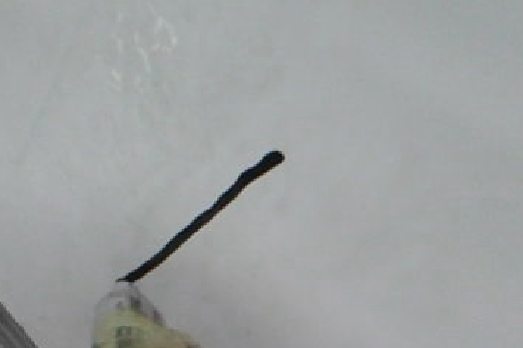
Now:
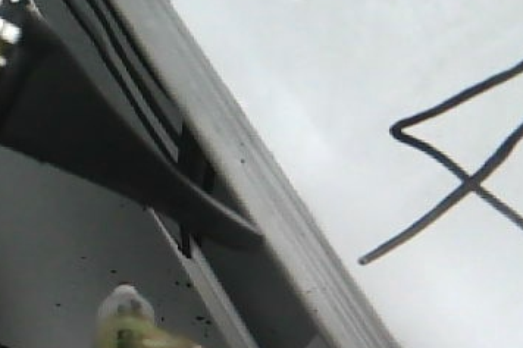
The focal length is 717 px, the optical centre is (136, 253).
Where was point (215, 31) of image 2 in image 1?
out of view
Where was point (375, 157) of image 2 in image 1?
hidden
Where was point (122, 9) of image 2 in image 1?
out of view
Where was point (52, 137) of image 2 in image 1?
moved
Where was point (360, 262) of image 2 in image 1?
out of view
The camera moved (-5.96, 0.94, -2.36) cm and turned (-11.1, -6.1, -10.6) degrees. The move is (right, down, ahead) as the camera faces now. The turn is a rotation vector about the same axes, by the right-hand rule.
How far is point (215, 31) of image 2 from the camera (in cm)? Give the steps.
Same point in image 1: out of view, so can't triangulate
Depth ~ 26.3 cm
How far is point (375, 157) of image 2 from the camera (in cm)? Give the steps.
Same point in image 1: hidden, so can't triangulate
Depth ~ 22.8 cm
